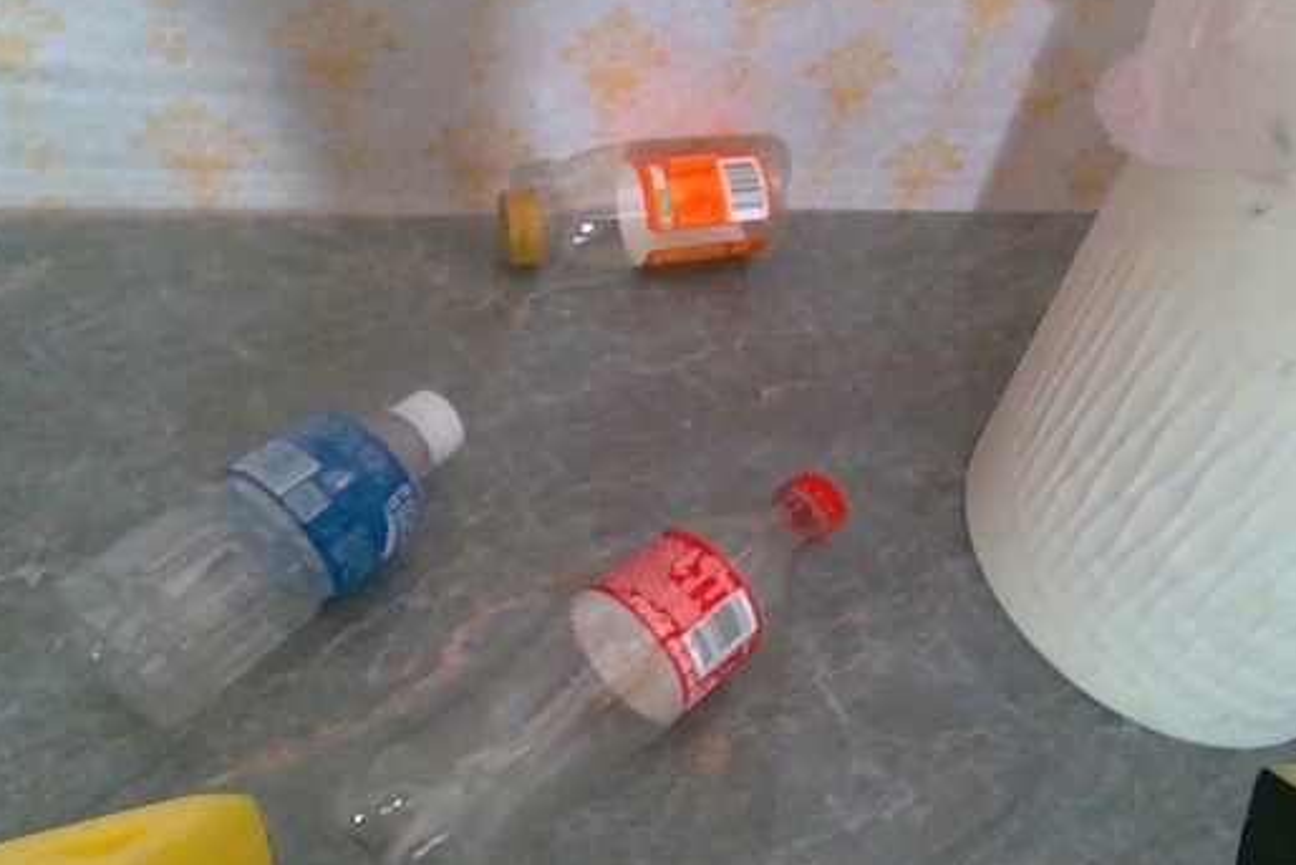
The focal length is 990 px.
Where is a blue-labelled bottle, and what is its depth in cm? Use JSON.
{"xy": [210, 583], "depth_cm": 35.0}
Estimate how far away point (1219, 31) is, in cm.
29.9
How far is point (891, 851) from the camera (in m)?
0.393
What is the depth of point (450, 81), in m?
0.520
